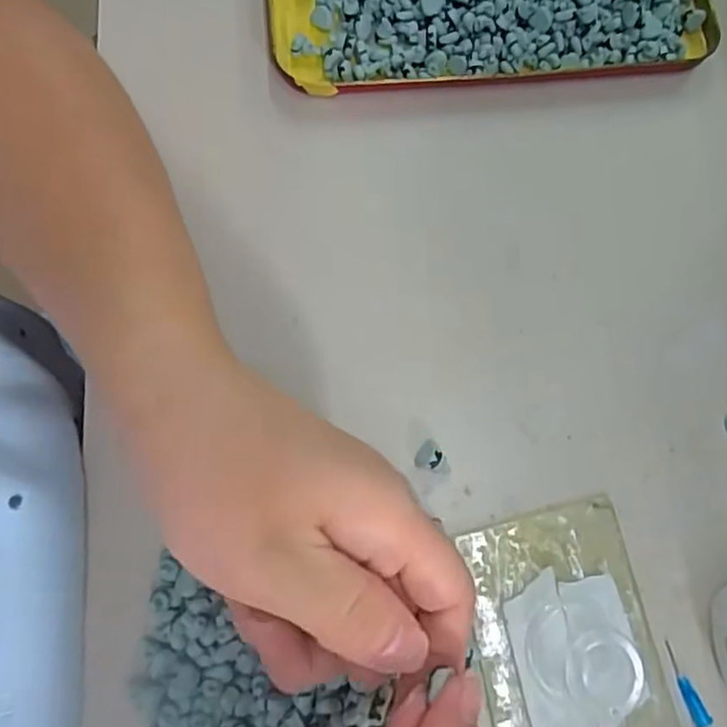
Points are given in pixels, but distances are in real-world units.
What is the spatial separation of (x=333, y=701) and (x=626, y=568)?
125 millimetres

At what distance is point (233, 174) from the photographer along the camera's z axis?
0.338 metres

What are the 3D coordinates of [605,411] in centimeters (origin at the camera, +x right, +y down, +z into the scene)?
(11.1, 2.1, 28.2)

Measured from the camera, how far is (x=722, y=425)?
0.913 ft

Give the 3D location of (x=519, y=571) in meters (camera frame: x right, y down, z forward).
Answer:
(0.065, 0.083, 0.264)

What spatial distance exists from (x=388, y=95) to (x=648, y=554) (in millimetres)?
247

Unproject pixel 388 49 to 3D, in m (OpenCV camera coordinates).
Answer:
(0.013, -0.162, 0.307)

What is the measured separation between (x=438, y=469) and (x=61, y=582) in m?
0.146

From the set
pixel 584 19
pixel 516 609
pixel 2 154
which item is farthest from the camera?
pixel 584 19

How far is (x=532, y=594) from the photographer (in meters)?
0.260

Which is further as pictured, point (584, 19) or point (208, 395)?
point (584, 19)

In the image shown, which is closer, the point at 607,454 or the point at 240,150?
the point at 607,454

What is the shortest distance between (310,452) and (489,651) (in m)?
0.134

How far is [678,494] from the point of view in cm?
27.4

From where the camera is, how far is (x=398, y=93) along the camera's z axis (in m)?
0.308

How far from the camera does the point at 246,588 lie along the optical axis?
6.85 inches

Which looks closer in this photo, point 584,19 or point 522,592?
point 522,592

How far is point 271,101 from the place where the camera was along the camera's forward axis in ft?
1.054

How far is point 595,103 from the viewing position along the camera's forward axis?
0.312 metres

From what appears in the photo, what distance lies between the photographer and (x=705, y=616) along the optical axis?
0.863 ft

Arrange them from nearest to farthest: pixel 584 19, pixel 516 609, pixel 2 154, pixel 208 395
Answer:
1. pixel 208 395
2. pixel 2 154
3. pixel 516 609
4. pixel 584 19

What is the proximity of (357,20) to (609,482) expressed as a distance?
259 millimetres

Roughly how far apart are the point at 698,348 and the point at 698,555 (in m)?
0.091
